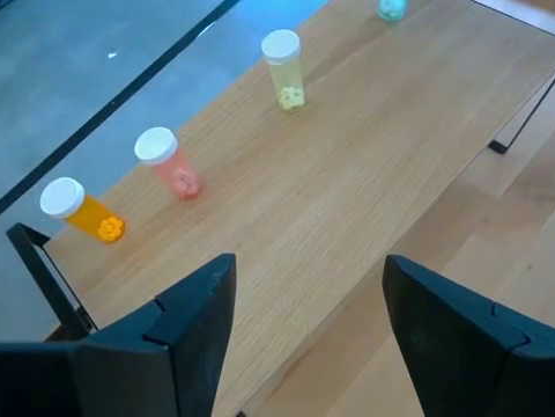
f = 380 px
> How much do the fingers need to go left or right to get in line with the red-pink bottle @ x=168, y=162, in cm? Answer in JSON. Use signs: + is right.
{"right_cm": -8.0}
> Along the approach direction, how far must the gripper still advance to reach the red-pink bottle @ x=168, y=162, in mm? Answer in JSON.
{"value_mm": 145}
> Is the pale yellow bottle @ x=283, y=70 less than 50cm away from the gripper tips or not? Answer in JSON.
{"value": true}
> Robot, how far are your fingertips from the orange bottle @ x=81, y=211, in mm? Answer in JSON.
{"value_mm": 195}
